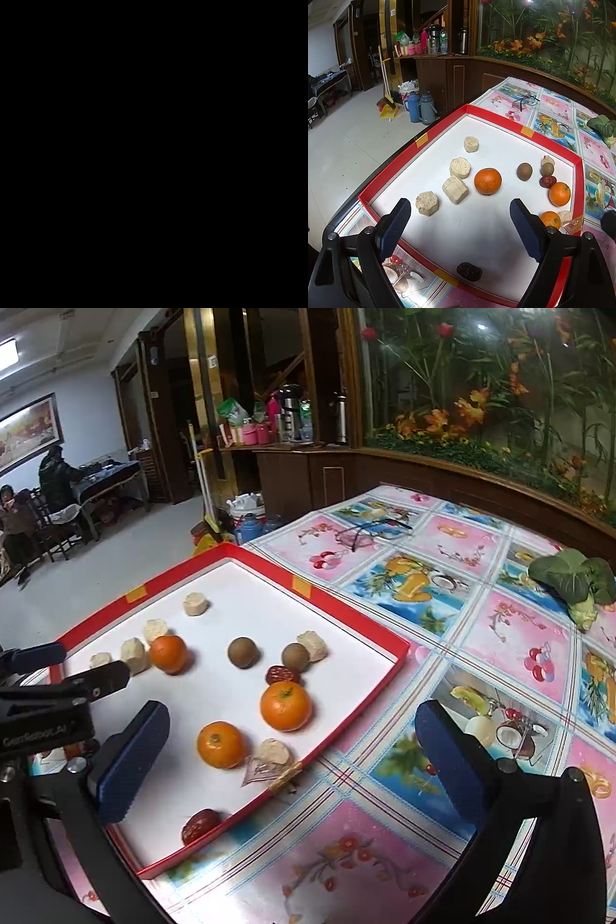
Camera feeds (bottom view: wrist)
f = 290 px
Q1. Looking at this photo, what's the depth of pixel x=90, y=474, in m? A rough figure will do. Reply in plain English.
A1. Measured from the camera, pixel x=90, y=474 is 2.65 m away.

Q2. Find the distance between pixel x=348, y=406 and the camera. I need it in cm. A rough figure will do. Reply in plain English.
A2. The camera sees pixel x=348, y=406 at a depth of 113 cm.

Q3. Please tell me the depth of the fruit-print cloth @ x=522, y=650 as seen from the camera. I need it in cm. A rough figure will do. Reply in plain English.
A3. The distance between the lens and the fruit-print cloth @ x=522, y=650 is 23 cm.

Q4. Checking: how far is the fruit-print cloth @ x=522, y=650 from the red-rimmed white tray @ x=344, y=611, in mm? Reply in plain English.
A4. Between the fruit-print cloth @ x=522, y=650 and the red-rimmed white tray @ x=344, y=611, the distance is 188 mm.

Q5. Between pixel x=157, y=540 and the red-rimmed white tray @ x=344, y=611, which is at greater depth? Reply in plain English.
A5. Between the red-rimmed white tray @ x=344, y=611 and pixel x=157, y=540, the one that lies farther from the camera is pixel x=157, y=540.

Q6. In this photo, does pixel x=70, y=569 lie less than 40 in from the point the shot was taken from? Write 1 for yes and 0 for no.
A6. 0

